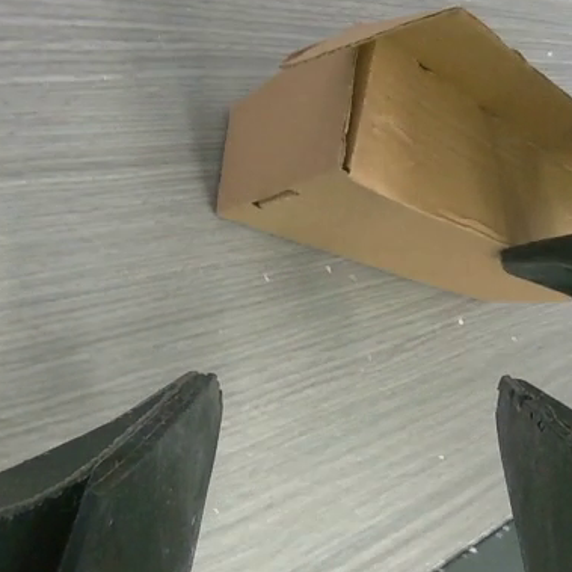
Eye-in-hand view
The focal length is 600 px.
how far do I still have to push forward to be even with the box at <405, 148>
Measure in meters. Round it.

Estimated 0.09 meters.

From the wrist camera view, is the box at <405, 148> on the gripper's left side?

no

